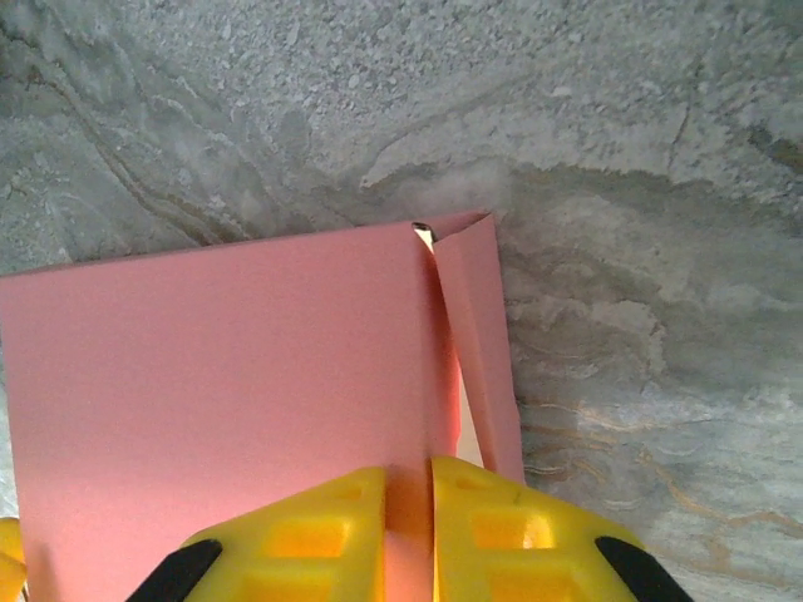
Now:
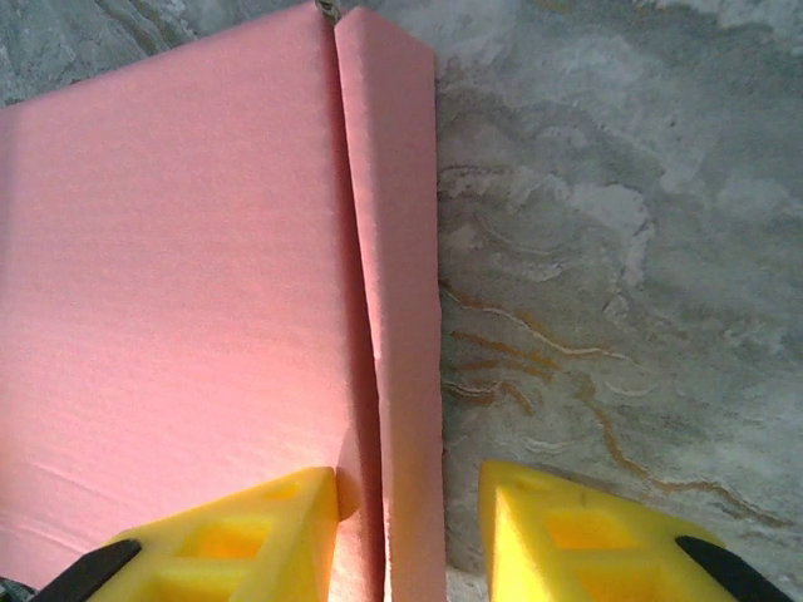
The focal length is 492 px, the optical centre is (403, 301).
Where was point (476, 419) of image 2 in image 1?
[557, 491]
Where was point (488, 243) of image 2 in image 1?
[532, 355]
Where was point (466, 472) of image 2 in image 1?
hidden
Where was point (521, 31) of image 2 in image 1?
[518, 199]
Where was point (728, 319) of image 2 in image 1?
[742, 387]
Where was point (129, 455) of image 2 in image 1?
hidden
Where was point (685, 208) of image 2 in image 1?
[685, 311]
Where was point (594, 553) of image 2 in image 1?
on the gripper
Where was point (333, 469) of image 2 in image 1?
moved
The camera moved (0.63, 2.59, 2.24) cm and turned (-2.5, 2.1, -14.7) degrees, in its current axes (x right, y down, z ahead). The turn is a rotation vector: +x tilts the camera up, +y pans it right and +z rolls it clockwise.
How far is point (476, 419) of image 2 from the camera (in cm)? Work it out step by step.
Match in image 1: (557, 491)
Lens distortion: small
Without the rotation = (557, 491) rotated by (2.5, -2.1, 14.7) degrees = (486, 495)
Disparity in y = 495 − 419 = 76 px
Pixels from centre = 495 − 301 = 194 px
Depth = (focal length × move down − pixels from centre × move ahead) ÷ disparity = (492 × 2.59 − 194 × 2.24) ÷ 76 = (1274.28 − 434.56) ÷ 76 = 839.72 ÷ 76 = 11.0 cm
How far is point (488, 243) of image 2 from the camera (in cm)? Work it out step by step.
Match in image 1: (532, 355)
Lens distortion: small
Without the rotation = (532, 355) rotated by (2.5, -2.1, 14.7) degrees = (498, 361)
Disparity in y = 361 − 243 = 118 px
Pixels from centre = 361 − 301 = 60 px
Depth = (focal length × move down − pixels from centre × move ahead) ÷ disparity = (492 × 2.59 − 60 × 2.24) ÷ 118 = (1274.28 − 134.4) ÷ 118 = 1139.88 ÷ 118 = 9.7 cm
